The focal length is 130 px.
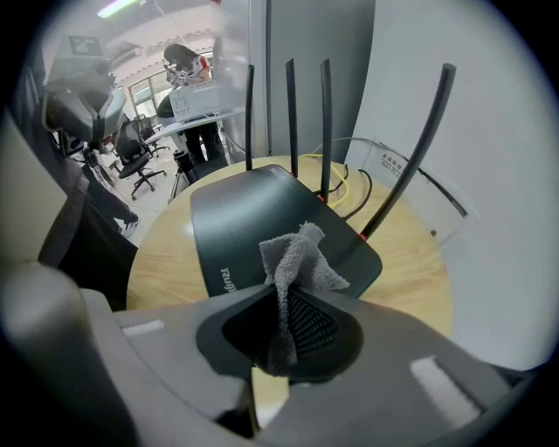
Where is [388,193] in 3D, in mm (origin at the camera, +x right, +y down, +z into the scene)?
(277, -70, 284)

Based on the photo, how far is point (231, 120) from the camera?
1.569ft

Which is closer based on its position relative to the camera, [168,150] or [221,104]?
[221,104]

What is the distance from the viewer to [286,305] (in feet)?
0.31

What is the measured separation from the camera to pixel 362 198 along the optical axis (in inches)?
10.35

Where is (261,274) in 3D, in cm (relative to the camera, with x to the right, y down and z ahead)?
(-1.9, 5.2, 12.0)

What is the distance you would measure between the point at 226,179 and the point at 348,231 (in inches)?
8.30

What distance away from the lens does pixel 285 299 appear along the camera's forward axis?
9.5 cm

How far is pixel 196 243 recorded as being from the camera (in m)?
0.14

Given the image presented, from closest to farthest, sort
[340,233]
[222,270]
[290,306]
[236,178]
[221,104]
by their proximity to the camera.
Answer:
1. [290,306]
2. [222,270]
3. [340,233]
4. [236,178]
5. [221,104]

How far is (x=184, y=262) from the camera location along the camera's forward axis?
16.7 cm

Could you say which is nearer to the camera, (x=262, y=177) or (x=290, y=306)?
(x=290, y=306)

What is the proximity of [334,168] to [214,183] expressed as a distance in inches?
10.47

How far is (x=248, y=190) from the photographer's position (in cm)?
19.8

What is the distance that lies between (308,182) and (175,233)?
0.29 meters

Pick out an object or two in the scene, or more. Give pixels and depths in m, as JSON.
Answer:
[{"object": "grey cloth", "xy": [297, 262], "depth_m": 0.105}]

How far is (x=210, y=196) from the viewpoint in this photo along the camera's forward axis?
18.8cm

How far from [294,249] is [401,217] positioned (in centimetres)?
28.2
